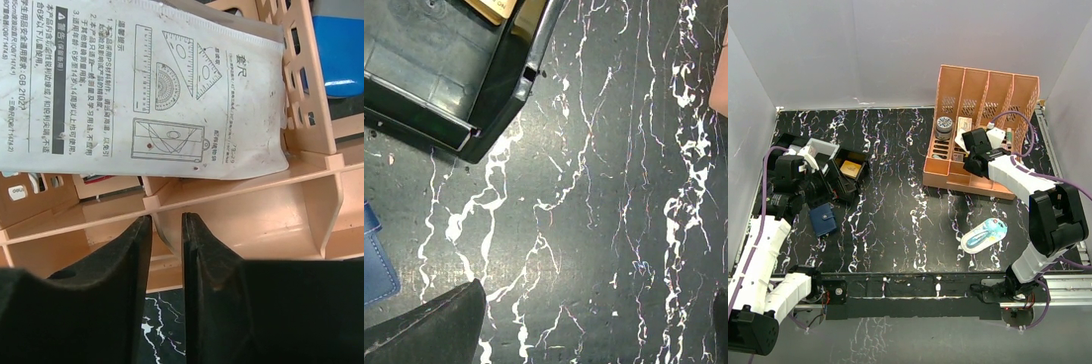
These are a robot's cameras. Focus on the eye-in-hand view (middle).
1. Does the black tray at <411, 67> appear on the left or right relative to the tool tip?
Left.
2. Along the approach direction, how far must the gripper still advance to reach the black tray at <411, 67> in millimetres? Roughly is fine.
170 millimetres.
